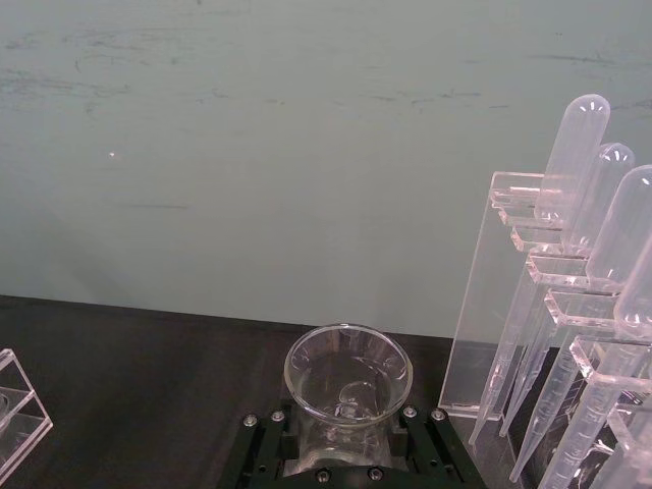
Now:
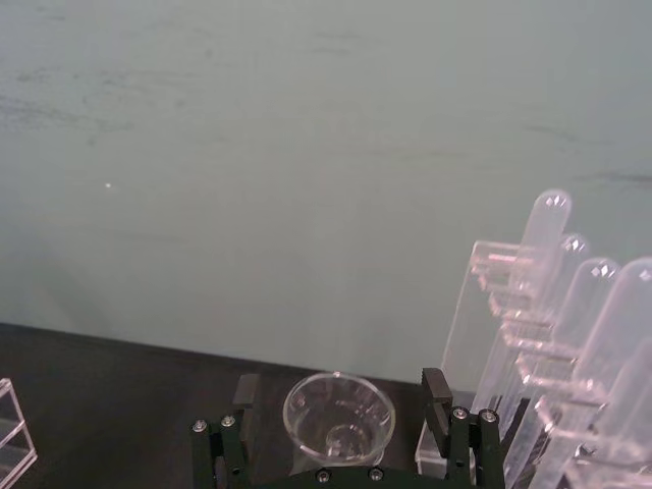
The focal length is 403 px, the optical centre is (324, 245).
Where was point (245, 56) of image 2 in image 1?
[238, 2]
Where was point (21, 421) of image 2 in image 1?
[31, 390]
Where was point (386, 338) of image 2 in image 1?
[406, 296]
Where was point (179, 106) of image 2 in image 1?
[174, 64]
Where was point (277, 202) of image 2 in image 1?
[284, 160]
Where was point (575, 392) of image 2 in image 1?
[617, 330]
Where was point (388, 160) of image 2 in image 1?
[399, 106]
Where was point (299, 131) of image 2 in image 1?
[301, 82]
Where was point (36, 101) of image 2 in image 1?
[28, 70]
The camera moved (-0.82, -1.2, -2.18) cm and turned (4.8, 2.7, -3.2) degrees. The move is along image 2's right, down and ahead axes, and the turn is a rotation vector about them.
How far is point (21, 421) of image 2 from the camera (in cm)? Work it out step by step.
Match in image 1: (31, 390)
Lens distortion: small
Without the rotation = (31, 390) rotated by (-4.8, -2.7, 3.2) degrees = (-19, 417)
Shift in x = -19 − 21 = -40 px
Pixels from centre = -19 − 324 = -343 px
Depth = (focal length × move right − pixels from centre × move ahead) ÷ shift = (403 × (-0.82) − (-343) × (-2.18)) ÷ (-40) = (-330.46 − 747.74) ÷ (-40) = -1078.2 ÷ (-40) = 27.0 cm
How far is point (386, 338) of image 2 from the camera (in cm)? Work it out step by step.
Match in image 1: (406, 296)
Lens distortion: small
Without the rotation = (406, 296) rotated by (-4.8, -2.7, 3.2) degrees = (384, 334)
Shift in y = 334 − 338 = -4 px, too small to triangulate
Depth by eye ≈ 70.2 cm
